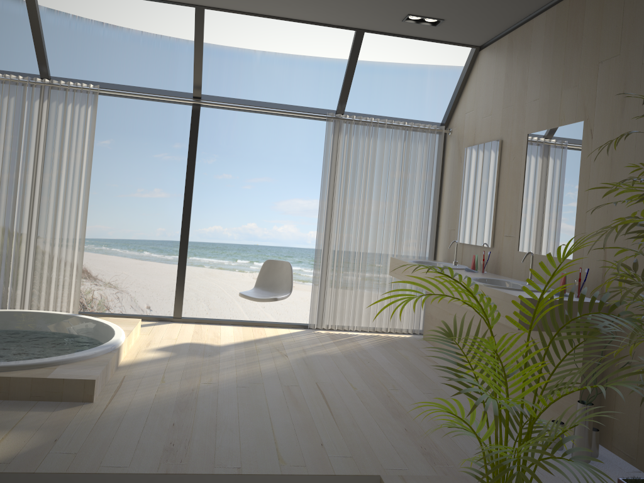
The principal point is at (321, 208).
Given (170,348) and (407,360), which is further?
(407,360)

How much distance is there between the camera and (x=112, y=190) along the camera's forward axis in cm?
1450

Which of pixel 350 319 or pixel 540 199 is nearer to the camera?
pixel 540 199

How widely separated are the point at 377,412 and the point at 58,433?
5.56ft

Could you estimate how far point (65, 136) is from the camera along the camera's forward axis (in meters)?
4.92

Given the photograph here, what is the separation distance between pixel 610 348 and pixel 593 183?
946 millimetres

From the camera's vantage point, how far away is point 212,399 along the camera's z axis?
3238 millimetres

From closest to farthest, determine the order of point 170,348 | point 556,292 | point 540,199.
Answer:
1. point 556,292
2. point 540,199
3. point 170,348

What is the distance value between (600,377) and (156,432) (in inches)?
93.5

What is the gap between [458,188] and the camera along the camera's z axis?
5240 millimetres

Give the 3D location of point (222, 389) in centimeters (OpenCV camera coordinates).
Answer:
(-61, 112, 342)

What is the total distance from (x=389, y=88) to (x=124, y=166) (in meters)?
7.50

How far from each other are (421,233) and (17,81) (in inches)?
154

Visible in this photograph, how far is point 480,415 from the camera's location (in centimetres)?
336

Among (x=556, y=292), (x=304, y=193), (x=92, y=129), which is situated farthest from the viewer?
(x=304, y=193)

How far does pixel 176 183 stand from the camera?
595 inches

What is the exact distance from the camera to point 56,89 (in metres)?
4.96

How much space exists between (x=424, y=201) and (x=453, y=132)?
0.73 m

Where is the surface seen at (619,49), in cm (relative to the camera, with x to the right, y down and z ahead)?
(170, -90, 318)

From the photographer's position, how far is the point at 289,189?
15613 mm

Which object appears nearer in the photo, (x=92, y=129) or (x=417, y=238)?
(x=92, y=129)

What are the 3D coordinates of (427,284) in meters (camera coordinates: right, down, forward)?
(0.82, 0.60, 4.35)

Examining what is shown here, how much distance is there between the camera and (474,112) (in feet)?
16.5
